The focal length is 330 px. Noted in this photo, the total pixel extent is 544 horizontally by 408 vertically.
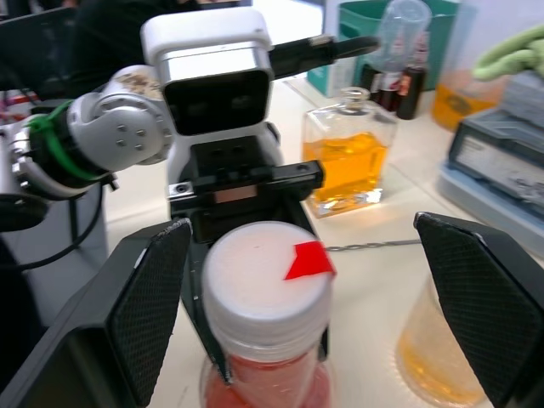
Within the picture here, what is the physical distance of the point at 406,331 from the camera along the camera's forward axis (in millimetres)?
242

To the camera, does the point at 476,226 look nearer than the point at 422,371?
Yes

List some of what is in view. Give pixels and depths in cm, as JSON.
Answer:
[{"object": "long spoon", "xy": [397, 243], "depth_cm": 36.7}]

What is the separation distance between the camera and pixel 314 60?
176 millimetres

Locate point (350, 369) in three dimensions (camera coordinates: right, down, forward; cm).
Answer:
(6.2, 13.2, 26.0)

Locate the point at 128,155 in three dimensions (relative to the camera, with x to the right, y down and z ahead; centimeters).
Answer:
(-9.7, -3.1, 22.6)

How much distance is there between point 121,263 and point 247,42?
8.7 cm

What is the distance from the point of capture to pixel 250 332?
0.266 ft

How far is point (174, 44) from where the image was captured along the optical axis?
0.362ft

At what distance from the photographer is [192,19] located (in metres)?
0.114

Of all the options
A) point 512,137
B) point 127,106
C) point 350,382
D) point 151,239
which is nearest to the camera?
point 151,239

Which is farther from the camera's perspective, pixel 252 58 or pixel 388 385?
pixel 388 385

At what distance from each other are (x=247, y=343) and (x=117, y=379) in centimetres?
3.2

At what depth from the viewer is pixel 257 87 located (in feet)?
0.404

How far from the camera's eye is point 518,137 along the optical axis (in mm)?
357

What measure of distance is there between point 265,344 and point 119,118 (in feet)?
0.585

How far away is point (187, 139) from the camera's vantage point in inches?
5.85

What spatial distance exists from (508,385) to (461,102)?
563 millimetres
